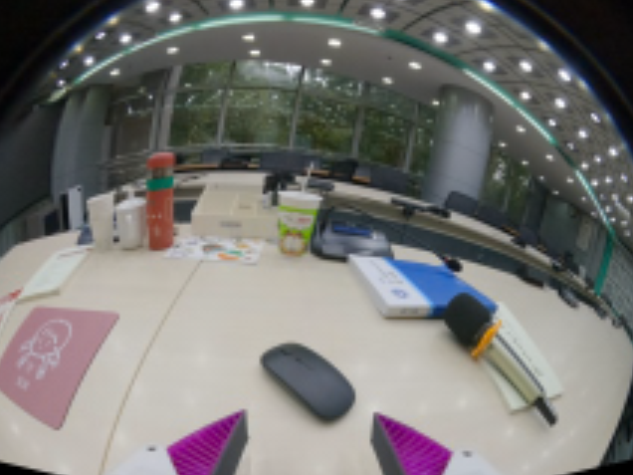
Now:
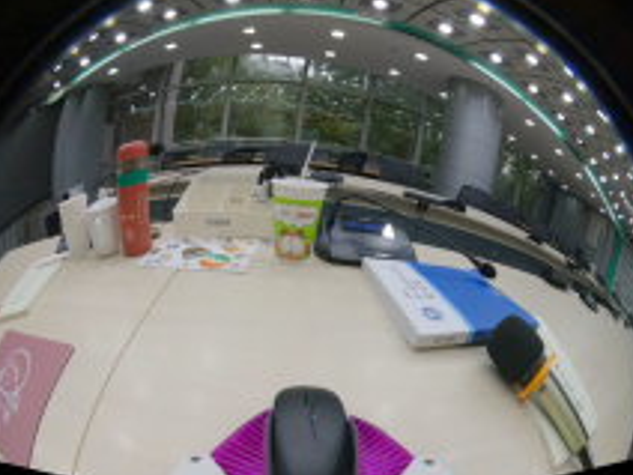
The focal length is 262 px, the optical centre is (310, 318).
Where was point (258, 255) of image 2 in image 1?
[265, 251]
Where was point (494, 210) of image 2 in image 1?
[481, 216]
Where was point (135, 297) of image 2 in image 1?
[169, 279]
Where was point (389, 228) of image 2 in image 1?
[372, 232]
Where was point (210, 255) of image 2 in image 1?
[226, 250]
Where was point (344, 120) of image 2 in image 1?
[337, 126]
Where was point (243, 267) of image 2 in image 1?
[254, 260]
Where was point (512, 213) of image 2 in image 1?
[499, 219]
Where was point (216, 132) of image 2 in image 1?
[210, 136]
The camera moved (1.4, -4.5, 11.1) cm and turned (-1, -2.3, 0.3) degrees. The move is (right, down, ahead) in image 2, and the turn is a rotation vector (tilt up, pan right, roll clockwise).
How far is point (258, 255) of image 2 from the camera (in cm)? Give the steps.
Match in image 1: (265, 251)
Lens distortion: small
With the camera's turn undone = (265, 251) rotated by (1, 2.3, -0.3) degrees = (275, 247)
Disparity in x = 275 - 258 = 17 px
Pixels from centre = 275 - 310 = -35 px
Depth = (focal length * move right - pixels from centre * move ahead) / disparity = (262 * 1.4 - (-35) * 11.1) / 17 = (366.8 - (-388.5)) / 17 = 755.3 / 17 = 44.4 cm
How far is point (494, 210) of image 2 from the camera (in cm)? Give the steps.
Match in image 1: (481, 216)
Lens distortion: too large to triangulate
Depth by eye ~ 280.4 cm
